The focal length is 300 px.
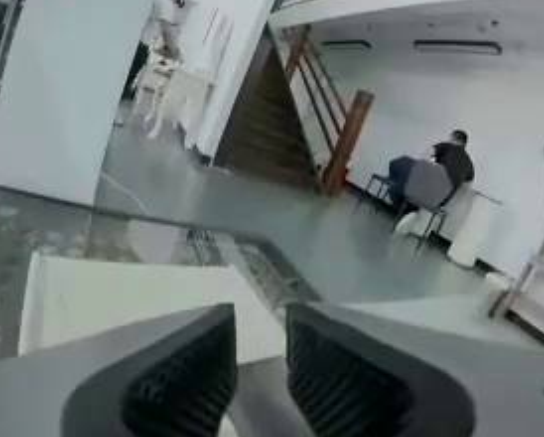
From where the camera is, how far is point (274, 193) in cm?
290.6

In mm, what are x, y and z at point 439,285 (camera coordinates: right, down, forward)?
(1416, 602, 2394)

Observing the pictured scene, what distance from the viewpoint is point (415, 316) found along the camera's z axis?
6.048 ft

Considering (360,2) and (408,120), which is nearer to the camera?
(360,2)

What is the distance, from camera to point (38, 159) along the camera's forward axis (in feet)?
1.546

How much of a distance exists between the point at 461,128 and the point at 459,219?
1.160 m

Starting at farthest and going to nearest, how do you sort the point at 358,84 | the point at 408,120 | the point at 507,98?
the point at 358,84 > the point at 408,120 > the point at 507,98

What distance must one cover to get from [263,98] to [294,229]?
99.29 inches

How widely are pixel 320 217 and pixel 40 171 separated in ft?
8.185

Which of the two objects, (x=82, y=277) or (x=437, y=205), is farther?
(x=437, y=205)

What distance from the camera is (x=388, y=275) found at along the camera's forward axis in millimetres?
2208

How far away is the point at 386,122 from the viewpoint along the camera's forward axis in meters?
4.263

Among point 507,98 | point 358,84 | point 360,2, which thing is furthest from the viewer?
point 358,84

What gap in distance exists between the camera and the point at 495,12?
2.138 m

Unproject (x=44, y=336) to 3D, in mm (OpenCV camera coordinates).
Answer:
(-174, 99, 198)

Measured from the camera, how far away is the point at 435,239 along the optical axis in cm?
354.9

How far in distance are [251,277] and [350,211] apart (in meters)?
2.961

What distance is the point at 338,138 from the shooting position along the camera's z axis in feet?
11.182

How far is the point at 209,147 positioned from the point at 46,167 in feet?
7.583

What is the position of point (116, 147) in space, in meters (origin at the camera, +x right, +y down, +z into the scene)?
(-1.307, -0.558, 2.269)

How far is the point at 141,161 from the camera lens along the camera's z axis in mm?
2224

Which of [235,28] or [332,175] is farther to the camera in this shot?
[332,175]

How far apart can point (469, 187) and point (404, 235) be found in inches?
36.09
